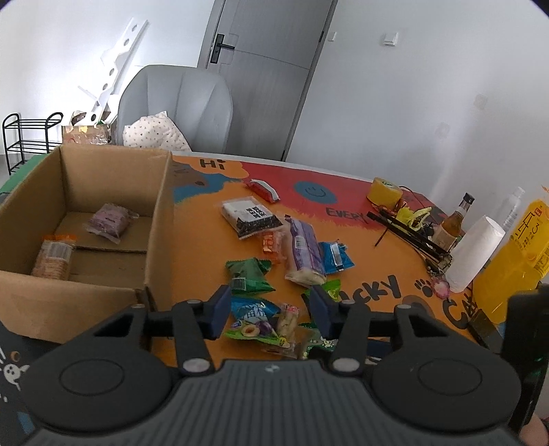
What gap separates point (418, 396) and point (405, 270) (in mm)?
391

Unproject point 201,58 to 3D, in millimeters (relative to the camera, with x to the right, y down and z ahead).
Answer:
(-486, -1209, 1455)

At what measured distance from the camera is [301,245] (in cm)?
31.1

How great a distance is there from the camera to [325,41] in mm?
1521

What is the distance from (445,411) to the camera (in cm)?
3.5

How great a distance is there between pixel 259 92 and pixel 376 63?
95.8 centimetres

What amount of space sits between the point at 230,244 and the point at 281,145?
1903 mm

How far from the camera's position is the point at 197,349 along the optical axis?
6.7cm

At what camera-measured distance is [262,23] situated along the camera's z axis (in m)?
1.387

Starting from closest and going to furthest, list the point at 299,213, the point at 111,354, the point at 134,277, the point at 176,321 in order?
the point at 111,354 → the point at 176,321 → the point at 134,277 → the point at 299,213

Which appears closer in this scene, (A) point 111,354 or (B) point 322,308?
(A) point 111,354

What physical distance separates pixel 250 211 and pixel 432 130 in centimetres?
86.9

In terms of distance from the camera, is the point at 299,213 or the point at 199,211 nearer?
the point at 199,211

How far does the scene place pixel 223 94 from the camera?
897 millimetres

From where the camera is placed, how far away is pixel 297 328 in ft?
0.768

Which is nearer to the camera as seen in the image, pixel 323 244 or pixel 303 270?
pixel 303 270

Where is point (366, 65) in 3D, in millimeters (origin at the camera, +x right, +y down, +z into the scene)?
(534, -916, 1126)

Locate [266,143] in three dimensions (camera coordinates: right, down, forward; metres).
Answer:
(-0.035, -0.717, 2.032)

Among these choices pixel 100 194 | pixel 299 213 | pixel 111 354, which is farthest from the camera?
pixel 299 213

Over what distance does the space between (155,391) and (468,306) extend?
49.9 cm

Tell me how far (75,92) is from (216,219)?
5.860 ft

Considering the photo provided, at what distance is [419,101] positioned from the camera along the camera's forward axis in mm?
832

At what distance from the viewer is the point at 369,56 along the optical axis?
109.6cm
